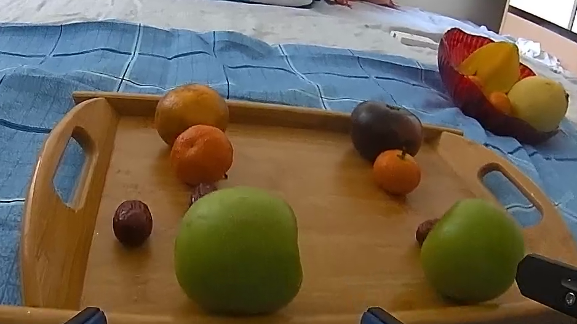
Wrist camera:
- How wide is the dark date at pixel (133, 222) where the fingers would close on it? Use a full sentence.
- A grasp on the dark date at pixel (133, 222) requires a jaw opening of about 2.2 cm.
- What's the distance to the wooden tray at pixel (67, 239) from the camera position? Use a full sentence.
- From the lens, the wooden tray at pixel (67, 239) is about 22.4 cm away.
